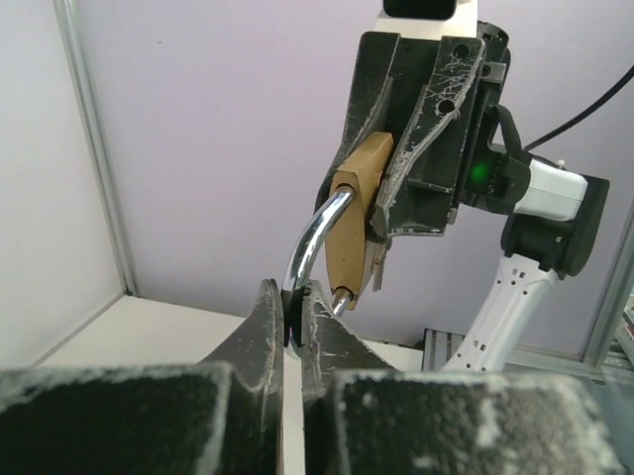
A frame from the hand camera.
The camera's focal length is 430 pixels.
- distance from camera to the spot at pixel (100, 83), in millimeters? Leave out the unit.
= 855
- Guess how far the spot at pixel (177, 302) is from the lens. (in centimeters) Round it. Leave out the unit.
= 105
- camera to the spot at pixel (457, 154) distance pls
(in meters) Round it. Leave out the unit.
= 0.21
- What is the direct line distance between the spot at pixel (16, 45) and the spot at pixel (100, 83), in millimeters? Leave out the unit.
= 161
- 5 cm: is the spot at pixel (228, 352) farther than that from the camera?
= yes
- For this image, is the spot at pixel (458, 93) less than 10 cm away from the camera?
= no
